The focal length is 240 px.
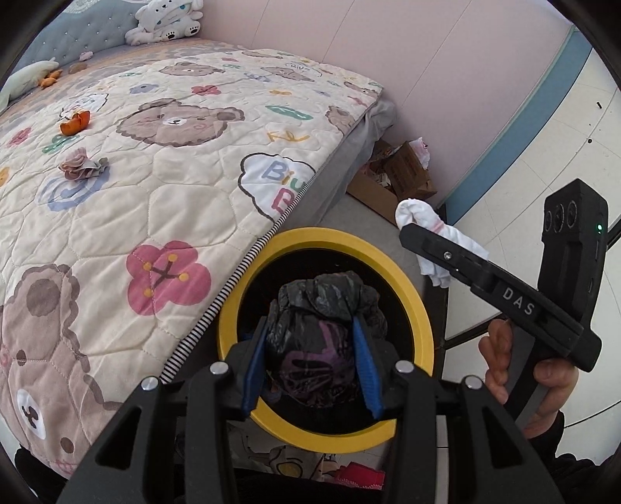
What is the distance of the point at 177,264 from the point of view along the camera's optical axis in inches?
7.72

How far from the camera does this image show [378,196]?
1.298m

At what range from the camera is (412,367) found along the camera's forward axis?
7.6cm

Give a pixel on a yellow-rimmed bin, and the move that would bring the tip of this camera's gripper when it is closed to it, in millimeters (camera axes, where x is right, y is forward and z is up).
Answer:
(404, 282), offset (136, 197, 9)

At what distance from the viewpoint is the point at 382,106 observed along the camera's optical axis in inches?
36.61

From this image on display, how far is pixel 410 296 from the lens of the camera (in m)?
0.321

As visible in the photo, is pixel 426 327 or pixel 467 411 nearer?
pixel 467 411

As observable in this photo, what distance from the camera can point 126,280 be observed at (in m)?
0.166

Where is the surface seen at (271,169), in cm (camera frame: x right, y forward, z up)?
(-5.7, 31.9, 13.5)

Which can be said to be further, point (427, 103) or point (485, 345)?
point (427, 103)

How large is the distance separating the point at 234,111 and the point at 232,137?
11.7 centimetres

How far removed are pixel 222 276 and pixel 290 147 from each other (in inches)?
10.43

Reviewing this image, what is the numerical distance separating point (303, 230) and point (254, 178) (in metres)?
0.098

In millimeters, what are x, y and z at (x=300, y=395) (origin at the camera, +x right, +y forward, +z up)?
(-5, 101, -62)

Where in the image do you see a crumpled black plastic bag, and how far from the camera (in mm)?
[322,302], 115 mm

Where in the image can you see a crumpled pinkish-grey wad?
[80,165]

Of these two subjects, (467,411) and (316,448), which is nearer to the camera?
(467,411)

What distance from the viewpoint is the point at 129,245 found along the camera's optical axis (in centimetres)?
18.0

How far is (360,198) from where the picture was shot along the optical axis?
4.363 feet

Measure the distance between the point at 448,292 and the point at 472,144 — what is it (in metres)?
0.994

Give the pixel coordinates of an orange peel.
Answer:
(75, 122)
